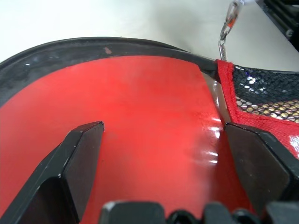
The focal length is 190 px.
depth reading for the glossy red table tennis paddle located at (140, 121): 10.8 centimeters
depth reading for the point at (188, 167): 9.5 centimeters
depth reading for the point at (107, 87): 12.0 centimeters
